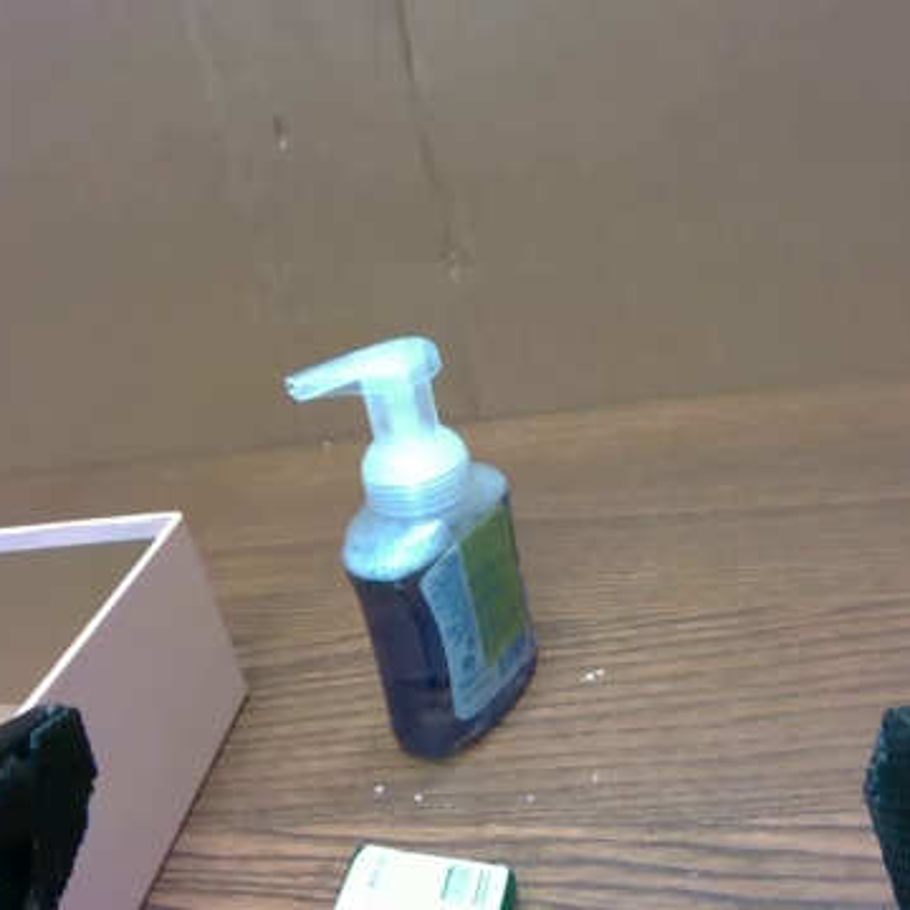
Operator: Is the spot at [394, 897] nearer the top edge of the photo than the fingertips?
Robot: no
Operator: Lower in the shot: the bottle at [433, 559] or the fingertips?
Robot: the fingertips
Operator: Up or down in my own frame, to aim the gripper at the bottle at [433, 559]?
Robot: down
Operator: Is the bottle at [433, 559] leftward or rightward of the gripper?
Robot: left
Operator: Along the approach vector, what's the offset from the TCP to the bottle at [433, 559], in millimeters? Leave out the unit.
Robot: 193
